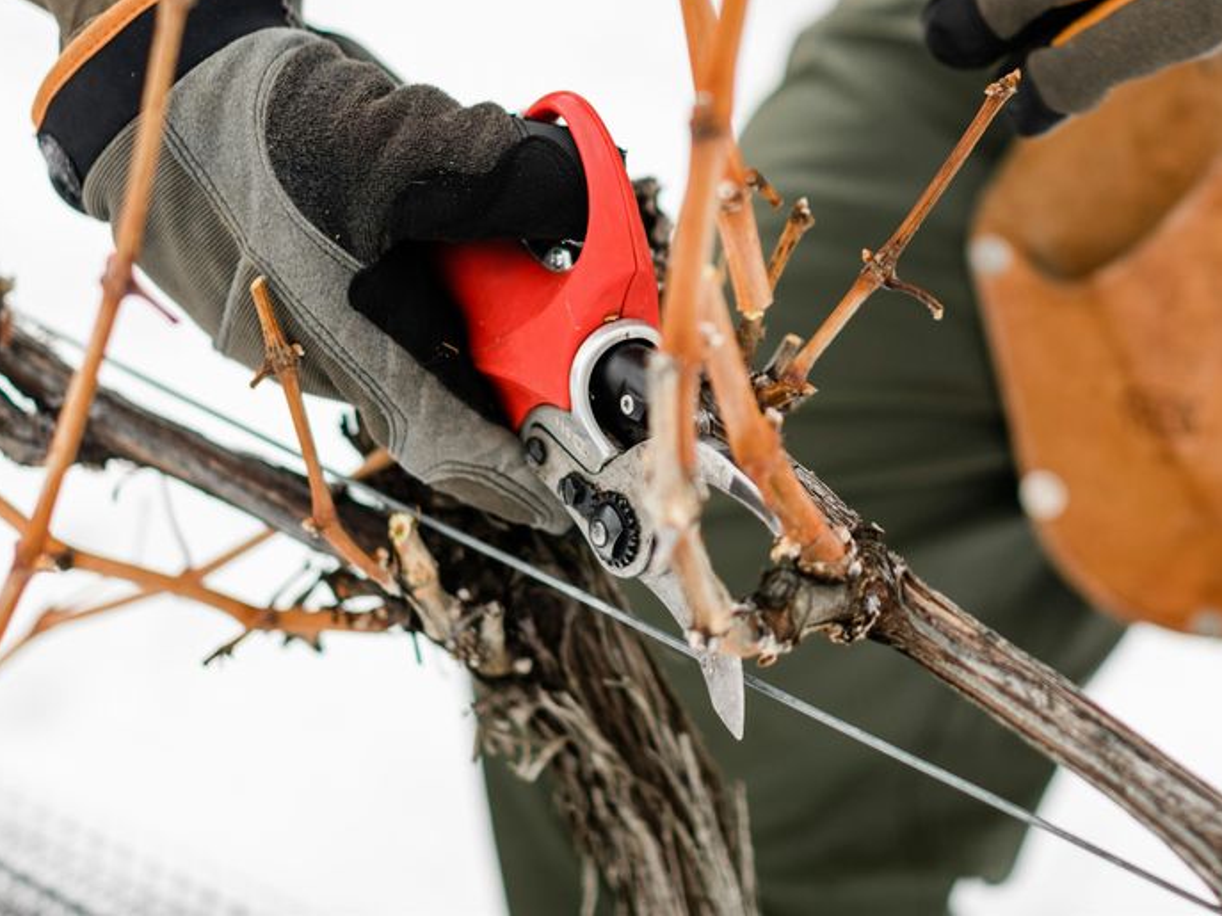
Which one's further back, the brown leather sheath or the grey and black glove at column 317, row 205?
The brown leather sheath
